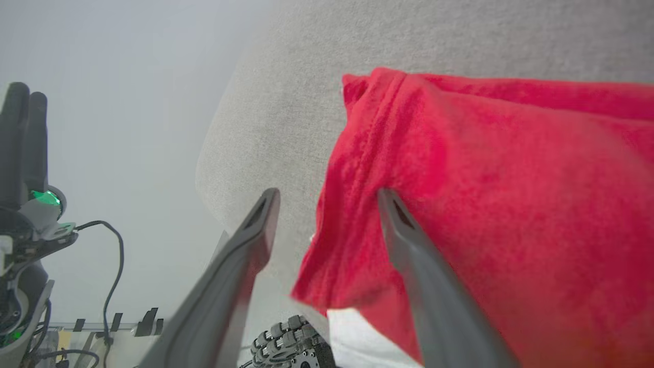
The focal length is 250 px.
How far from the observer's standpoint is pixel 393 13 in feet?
0.666

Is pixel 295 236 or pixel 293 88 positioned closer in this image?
pixel 295 236

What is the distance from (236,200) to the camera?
1.013 ft

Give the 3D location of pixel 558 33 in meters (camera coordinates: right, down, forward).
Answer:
(0.114, -0.072, 0.116)

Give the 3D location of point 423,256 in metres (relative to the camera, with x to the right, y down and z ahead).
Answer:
(0.029, 0.022, 0.073)

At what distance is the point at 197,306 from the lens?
0.060 meters

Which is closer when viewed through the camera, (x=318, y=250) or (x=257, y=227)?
(x=257, y=227)

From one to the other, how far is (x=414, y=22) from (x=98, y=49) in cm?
62.4

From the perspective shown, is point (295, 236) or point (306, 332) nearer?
point (295, 236)

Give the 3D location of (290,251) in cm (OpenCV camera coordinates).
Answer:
(-3.1, 6.0, 21.7)

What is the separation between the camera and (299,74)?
279 mm

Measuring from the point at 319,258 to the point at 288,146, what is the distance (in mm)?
150

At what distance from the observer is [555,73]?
113mm

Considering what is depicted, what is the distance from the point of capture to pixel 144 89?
0.549 meters

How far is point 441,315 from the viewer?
2.46 inches

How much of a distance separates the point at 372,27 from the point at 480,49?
106mm

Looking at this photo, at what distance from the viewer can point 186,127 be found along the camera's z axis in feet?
2.047

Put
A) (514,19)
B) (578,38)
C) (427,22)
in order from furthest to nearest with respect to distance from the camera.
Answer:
1. (427,22)
2. (514,19)
3. (578,38)

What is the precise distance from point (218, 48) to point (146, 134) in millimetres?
270

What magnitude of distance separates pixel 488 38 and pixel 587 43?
0.047 metres

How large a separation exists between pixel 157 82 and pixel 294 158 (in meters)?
0.507

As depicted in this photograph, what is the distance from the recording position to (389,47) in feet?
0.633

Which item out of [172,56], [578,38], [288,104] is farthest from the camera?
[172,56]
